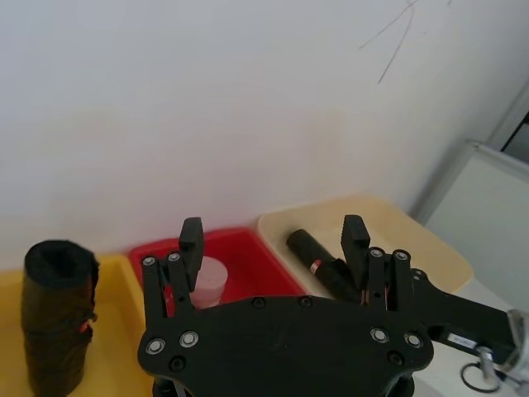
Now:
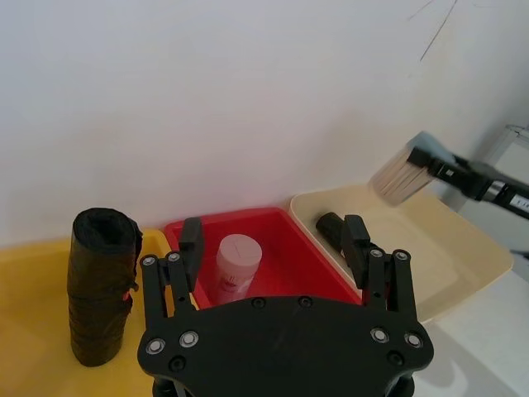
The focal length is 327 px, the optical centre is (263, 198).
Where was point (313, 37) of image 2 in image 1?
[271, 65]
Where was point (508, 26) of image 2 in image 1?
[457, 51]
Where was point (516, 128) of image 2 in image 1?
[474, 143]
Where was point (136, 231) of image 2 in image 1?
[92, 262]
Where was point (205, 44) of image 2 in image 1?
[162, 75]
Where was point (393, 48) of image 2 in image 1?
[350, 73]
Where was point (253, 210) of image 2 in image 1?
[221, 231]
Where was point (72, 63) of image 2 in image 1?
[24, 98]
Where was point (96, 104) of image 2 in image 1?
[51, 136]
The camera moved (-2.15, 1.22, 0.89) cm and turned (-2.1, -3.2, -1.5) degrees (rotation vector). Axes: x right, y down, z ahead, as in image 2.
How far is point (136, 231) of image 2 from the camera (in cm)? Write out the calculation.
Match in image 1: (92, 262)
Lens distortion: small
Corrected for the turn = (92, 262) rotated by (2.1, 3.2, 1.5) degrees = (114, 244)
Parallax in x = 114 - 136 = -22 px
Pixels from centre = 114 - 263 = -149 px
Depth = (focal length * move right - pixels from centre * move ahead) / parallax = (327 * (-2.15) - (-149) * 0.89) / (-22) = (-703.05 - (-132.61)) / (-22) = -570.44 / (-22) = 25.9 cm
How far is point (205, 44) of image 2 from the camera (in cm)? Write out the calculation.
Match in image 1: (162, 75)
Lens distortion: small
Corrected for the turn = (162, 75) rotated by (2.1, 3.2, 1.5) degrees = (184, 61)
Parallax in x = 184 - 205 = -21 px
Pixels from centre = 184 - 263 = -79 px
Depth = (focal length * move right - pixels from centre * move ahead) / parallax = (327 * (-2.15) - (-79) * 0.89) / (-21) = (-703.05 - (-70.31)) / (-21) = -632.74 / (-21) = 30.1 cm
